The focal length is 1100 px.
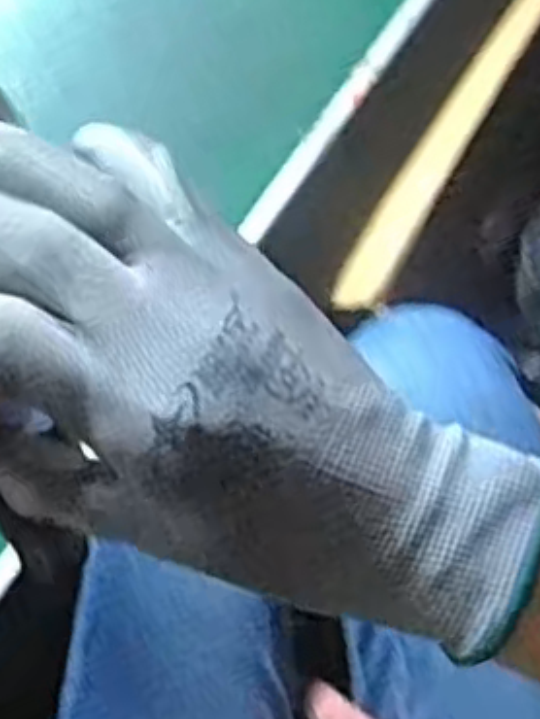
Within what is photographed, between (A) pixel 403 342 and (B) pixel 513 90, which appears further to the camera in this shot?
(B) pixel 513 90

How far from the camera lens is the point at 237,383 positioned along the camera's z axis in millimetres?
281

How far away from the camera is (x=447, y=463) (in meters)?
0.312

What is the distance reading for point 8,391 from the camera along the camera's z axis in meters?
0.274

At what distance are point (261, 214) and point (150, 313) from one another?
38.6 centimetres

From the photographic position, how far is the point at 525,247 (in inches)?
29.41

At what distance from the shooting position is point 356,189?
0.744 meters

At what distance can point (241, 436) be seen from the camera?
27.9 centimetres

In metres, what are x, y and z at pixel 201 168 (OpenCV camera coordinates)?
(-0.043, -0.118, 0.673)

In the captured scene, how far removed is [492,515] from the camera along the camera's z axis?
0.999 ft

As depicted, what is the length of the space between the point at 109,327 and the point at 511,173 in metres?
0.555

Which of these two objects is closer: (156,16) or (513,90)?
(156,16)

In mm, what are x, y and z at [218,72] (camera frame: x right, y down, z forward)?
(-33, -184, 697)

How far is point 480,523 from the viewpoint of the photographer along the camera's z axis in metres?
0.303

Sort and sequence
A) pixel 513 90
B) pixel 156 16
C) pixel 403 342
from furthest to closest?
pixel 513 90 > pixel 156 16 > pixel 403 342

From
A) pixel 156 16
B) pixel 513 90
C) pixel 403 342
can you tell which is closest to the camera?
pixel 403 342

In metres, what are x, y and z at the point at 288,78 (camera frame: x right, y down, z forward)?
(0.012, -0.182, 0.708)

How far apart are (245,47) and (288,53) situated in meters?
0.028

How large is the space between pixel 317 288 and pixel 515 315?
13.3 cm

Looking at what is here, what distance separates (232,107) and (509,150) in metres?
0.207

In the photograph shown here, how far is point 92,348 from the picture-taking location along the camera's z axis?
10.77 inches

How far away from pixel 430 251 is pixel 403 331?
251 mm
